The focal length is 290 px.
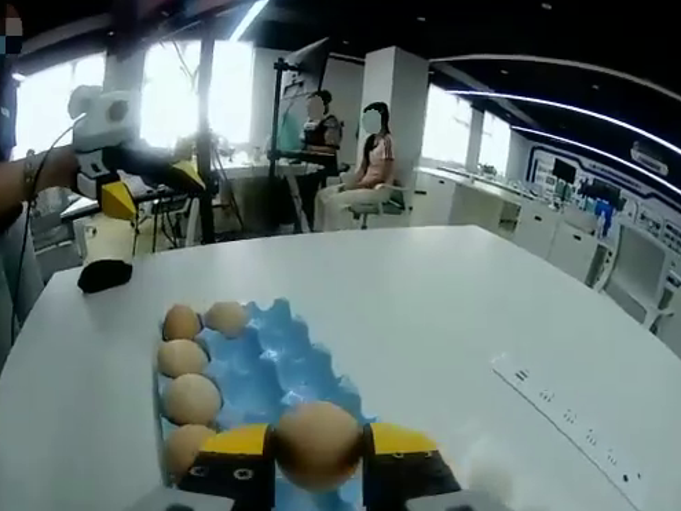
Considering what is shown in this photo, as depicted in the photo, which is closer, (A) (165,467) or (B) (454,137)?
(A) (165,467)

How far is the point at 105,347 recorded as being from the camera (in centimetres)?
22.7

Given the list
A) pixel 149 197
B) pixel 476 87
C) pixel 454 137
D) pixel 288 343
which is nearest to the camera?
pixel 288 343

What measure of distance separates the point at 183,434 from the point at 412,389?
20.3 centimetres

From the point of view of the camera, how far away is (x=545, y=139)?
552.6 cm

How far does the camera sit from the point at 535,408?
223 millimetres

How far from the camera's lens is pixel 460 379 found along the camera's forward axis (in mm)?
264

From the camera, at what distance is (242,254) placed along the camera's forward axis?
49.0 cm

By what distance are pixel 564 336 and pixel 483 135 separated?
6.810 metres

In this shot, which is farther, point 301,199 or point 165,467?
point 301,199

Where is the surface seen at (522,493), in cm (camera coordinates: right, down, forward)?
(15.2, 18.0, 13.4)

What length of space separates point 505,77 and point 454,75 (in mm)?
990

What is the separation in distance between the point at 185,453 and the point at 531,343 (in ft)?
1.372

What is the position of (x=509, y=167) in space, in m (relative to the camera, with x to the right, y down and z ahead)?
(4.192, -2.272, 6.062)

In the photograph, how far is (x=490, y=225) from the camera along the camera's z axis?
3306 mm

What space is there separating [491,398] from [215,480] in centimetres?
27.5

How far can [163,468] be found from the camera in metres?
0.134

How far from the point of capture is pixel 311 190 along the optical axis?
2192 millimetres

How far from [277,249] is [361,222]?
5.130 feet

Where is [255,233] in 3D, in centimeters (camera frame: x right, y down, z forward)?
(-67.0, -18.2, 221.7)

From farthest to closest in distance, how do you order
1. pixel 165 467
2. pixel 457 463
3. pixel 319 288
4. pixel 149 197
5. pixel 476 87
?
pixel 476 87 > pixel 149 197 > pixel 319 288 > pixel 457 463 > pixel 165 467

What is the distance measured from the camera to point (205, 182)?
24.96 inches

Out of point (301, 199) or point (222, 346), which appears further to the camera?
point (301, 199)
